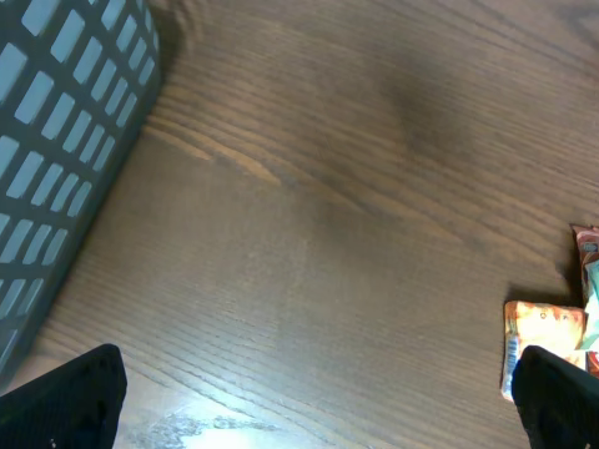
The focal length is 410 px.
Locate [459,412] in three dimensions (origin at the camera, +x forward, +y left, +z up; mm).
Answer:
(310, -126, -147)

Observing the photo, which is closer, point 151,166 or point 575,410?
point 575,410

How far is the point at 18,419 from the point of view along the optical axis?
6.5 centimetres

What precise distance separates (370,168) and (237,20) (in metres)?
0.184

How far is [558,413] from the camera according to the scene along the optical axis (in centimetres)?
7.7

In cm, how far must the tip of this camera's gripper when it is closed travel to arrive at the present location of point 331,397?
24.3

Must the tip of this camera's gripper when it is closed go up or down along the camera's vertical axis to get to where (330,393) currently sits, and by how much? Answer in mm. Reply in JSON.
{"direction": "down", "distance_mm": 98}

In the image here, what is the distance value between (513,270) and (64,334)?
1.206 ft

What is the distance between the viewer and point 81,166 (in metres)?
0.273

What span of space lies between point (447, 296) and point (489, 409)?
0.306ft

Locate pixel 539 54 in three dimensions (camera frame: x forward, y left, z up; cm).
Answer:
(36.2, -22.2, 15.8)

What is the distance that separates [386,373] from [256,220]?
0.162m

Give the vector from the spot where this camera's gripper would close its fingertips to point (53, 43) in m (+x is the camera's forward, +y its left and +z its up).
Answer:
(0.106, 0.124, 0.122)

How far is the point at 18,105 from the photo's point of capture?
195mm

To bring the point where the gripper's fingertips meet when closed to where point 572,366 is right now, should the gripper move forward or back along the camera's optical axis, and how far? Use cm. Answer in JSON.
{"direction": "back", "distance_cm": 1.7}

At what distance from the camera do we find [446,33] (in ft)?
1.204

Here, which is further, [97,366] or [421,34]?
[421,34]

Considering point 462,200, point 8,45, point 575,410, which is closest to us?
point 575,410

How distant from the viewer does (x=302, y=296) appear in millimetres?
329

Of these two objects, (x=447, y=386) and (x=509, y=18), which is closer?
(x=447, y=386)

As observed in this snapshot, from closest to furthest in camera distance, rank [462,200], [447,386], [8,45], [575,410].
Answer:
[575,410] → [8,45] → [447,386] → [462,200]

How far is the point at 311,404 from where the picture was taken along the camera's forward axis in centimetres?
31.4

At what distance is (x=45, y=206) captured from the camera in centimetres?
25.1

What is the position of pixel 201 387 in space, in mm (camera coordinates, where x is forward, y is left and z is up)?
(318, 76, -127)

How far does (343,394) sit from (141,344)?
0.164 metres

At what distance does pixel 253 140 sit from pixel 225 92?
0.051m

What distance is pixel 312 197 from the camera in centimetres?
34.2
